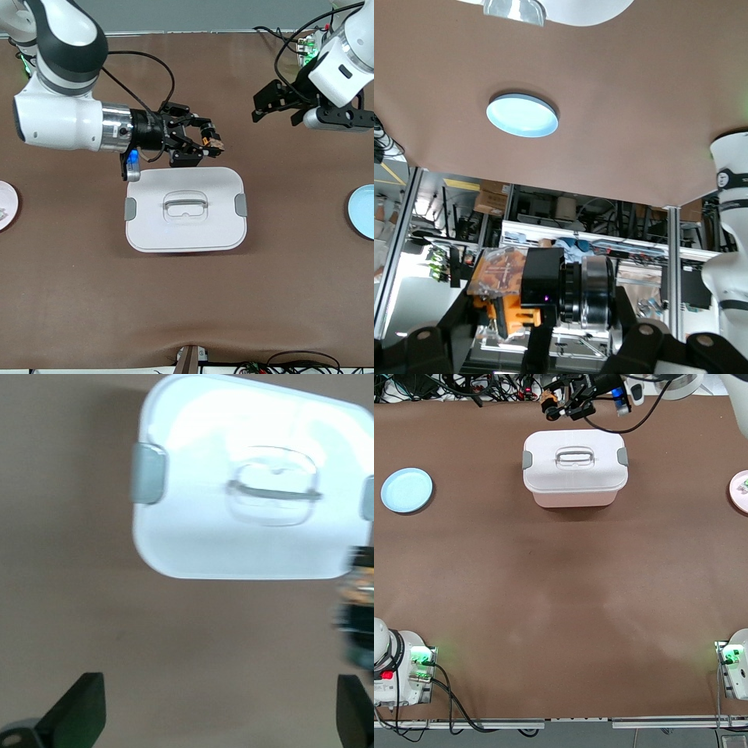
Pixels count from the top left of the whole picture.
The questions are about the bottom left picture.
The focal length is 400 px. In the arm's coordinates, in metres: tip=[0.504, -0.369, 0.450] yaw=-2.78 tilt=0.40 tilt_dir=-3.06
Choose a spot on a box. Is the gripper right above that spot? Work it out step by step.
Box: pixel (252, 471)
Going straight down, the gripper lands at: (121, 536)
Offset right in the picture ≈ 0.144 m
Offset up in the picture ≈ 0.089 m
Picture right, in the arm's axes = (cos(yaw), sin(yaw)) = (cos(-2.78), sin(-2.78)) = (-0.935, -0.354)
Picture up, in the arm's axes = (-sin(yaw), cos(yaw)) = (0.354, -0.935)
Move = offset right × picture right + offset up × picture up = 0.144 × (-0.935, -0.354) + 0.089 × (0.354, -0.935) = (-0.103, -0.134) m
Goal = tip + move = (0.504, -0.369) + (-0.103, -0.134) = (0.401, -0.503) m
Length of the move = √((-0.103)² + (-0.134)²) = 0.169 m
Lined up (within 0.02 m)? 0.169 ≥ 0.02, so no
